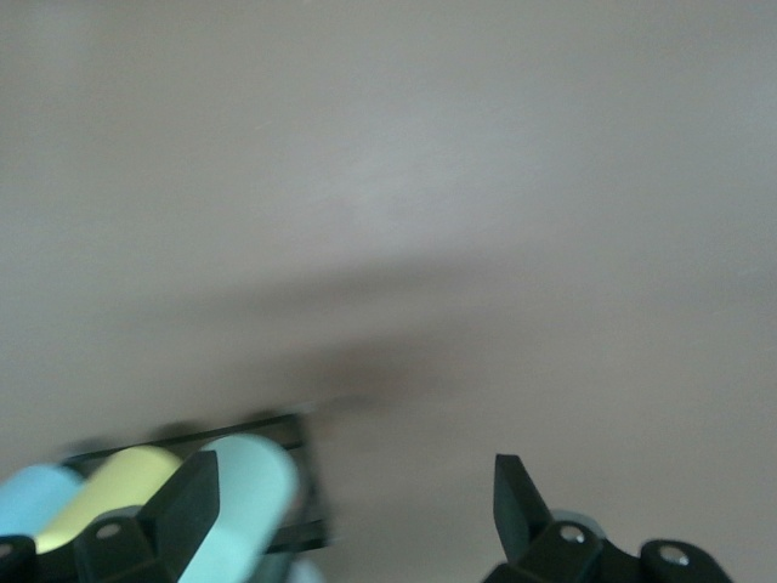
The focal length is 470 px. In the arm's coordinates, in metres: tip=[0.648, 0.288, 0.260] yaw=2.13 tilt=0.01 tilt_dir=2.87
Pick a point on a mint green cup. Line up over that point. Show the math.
Mint green cup: at (243, 498)
Going straight down, the gripper lands at: (373, 328)
Error right in the picture ≈ -0.083 m
Error up in the picture ≈ -0.088 m
Picture right, in the arm's axes = (cos(yaw), sin(yaw)) = (cos(2.13), sin(2.13)) = (-0.531, 0.848)
Picture up, in the arm's axes = (-sin(yaw), cos(yaw)) = (-0.848, -0.531)
Move = error right * picture right + error up * picture up = -0.083 * (-0.531, 0.848) + (-0.088) * (-0.848, -0.531) = (0.119, -0.024) m
New position = tip + move = (0.648, 0.288) + (0.119, -0.024) = (0.767, 0.264) m
Distance to move = sqrt(0.119^2 + (-0.024)^2) = 0.121 m
Lined up before moving (within 0.02 m)? 0.121 >= 0.02, so no
